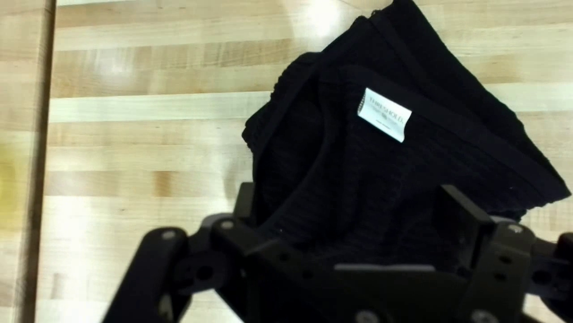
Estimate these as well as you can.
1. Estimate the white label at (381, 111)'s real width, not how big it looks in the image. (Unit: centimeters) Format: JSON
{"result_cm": 2.3}
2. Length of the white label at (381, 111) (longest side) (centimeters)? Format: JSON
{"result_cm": 3.7}
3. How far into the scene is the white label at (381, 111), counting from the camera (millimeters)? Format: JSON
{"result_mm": 253}
